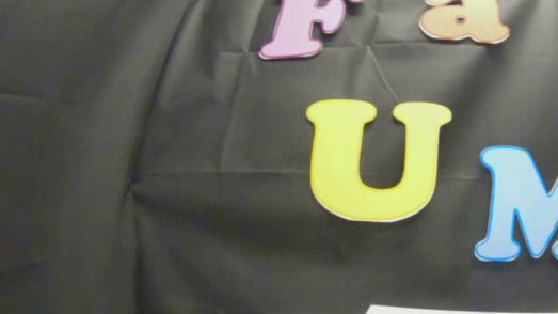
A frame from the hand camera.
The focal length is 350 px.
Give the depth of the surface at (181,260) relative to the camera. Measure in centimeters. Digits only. 87.2
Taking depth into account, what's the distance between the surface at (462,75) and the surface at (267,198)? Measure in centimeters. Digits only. 60.7
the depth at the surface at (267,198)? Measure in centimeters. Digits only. 83.9
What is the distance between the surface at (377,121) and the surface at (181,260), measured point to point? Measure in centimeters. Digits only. 65.2
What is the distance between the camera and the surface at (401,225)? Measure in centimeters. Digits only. 73.1
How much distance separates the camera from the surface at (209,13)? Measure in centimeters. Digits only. 108.4
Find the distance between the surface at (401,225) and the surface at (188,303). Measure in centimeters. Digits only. 62.1
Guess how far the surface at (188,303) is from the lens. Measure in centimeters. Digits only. 84.5
